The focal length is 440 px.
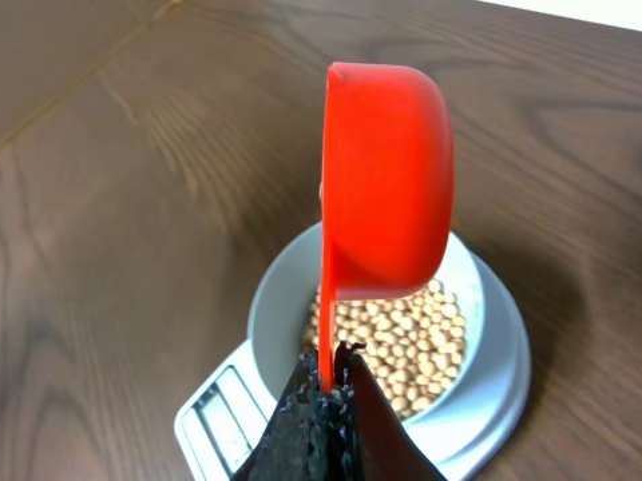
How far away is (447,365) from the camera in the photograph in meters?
0.22

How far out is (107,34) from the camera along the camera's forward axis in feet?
2.51

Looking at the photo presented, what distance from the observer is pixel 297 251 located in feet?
0.83

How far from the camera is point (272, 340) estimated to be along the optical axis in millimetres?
240

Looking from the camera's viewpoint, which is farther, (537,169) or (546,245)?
(537,169)

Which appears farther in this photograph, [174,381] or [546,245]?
[174,381]

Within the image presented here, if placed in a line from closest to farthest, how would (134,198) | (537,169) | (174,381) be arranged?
(537,169) → (174,381) → (134,198)

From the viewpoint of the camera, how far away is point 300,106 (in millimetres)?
470

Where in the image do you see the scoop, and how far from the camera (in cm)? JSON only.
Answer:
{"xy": [385, 179], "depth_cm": 8.8}

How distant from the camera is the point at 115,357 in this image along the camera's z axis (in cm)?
37.8

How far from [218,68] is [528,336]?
518 millimetres

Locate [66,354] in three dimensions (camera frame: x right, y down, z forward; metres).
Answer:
(-0.241, 0.108, 0.405)

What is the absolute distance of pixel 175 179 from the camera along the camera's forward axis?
1.599 feet

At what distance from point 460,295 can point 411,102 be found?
0.16m

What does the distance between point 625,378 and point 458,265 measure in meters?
0.11

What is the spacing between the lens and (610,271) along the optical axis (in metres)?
0.26

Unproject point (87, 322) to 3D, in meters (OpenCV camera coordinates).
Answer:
(-0.227, 0.080, 0.418)

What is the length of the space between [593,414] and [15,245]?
0.64 metres

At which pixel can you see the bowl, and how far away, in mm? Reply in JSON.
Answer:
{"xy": [276, 297], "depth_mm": 249}
